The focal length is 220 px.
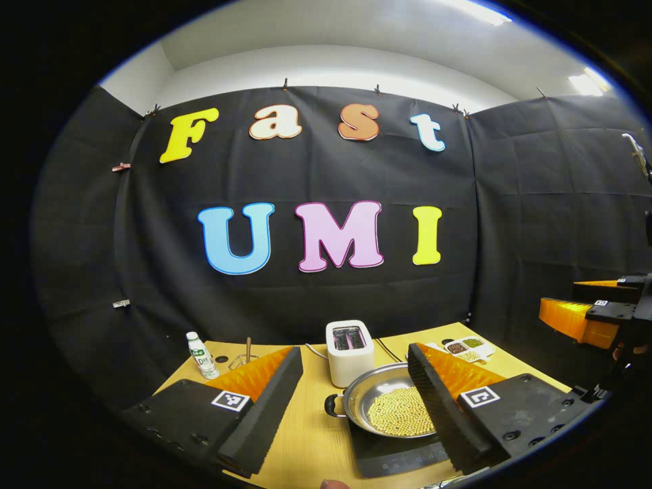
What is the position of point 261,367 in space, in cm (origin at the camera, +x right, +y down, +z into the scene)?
(-4.0, 7.9, 10.5)

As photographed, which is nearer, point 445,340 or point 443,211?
point 445,340

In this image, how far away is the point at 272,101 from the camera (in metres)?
0.833

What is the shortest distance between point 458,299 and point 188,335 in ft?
4.167

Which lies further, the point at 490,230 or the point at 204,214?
the point at 490,230

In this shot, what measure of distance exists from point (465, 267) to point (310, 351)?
3.065 feet

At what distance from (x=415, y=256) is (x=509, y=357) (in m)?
0.676

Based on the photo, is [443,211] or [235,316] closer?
[235,316]

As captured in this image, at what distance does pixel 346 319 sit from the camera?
0.950 meters

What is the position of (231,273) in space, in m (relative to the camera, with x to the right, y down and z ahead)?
(-0.399, 0.133, 0.860)

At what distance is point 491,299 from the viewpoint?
35.78 inches

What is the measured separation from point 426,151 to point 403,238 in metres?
0.555

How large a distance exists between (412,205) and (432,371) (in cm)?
99.0

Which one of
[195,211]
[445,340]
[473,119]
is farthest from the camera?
[473,119]

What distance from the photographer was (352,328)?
625 mm

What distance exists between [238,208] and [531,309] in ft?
4.667

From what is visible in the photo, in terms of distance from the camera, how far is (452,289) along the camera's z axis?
102.2 centimetres

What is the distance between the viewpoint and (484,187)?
0.957 metres

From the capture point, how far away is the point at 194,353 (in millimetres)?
488

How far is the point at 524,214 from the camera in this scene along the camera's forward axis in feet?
2.352

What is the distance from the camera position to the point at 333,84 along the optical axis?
87.5cm

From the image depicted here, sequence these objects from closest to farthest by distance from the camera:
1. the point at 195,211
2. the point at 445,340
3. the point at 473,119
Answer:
the point at 445,340 < the point at 195,211 < the point at 473,119

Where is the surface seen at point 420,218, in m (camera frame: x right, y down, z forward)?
(0.446, -0.144, 0.973)
